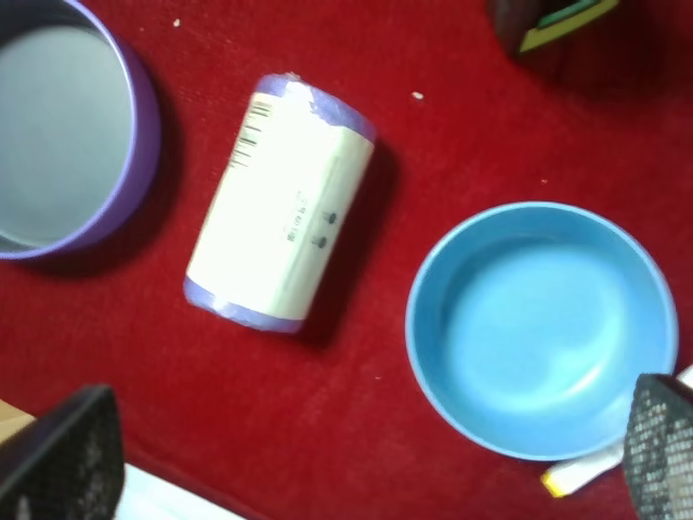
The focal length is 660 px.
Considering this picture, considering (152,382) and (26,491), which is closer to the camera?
(26,491)

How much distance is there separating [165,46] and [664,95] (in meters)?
0.27

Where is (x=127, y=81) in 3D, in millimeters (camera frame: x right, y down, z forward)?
(-114, -92, 342)

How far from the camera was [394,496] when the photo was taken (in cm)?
36.5

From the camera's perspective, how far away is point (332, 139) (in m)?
0.30

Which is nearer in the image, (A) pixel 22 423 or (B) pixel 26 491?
(B) pixel 26 491

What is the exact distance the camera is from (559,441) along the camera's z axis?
12.27 inches

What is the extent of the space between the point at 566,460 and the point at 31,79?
0.36 meters

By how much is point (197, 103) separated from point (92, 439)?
0.30 meters

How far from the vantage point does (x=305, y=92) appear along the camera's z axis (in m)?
0.30

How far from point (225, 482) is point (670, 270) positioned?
268 mm

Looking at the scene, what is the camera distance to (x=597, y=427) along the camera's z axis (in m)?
0.31

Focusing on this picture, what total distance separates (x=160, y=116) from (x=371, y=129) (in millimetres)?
132

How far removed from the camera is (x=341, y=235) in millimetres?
366

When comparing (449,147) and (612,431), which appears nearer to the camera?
(612,431)

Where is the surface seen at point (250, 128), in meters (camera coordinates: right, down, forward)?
(-0.047, -0.063, 0.315)

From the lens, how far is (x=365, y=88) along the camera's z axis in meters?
0.36

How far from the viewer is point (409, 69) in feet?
1.17

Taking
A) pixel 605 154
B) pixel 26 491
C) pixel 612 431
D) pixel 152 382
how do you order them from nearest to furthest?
pixel 26 491
pixel 612 431
pixel 605 154
pixel 152 382

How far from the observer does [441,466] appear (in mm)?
361

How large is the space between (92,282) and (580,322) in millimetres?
275

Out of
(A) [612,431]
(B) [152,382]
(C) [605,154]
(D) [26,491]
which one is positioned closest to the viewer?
(D) [26,491]

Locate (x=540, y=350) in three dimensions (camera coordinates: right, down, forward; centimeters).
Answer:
(10.1, 4.7, 34.7)
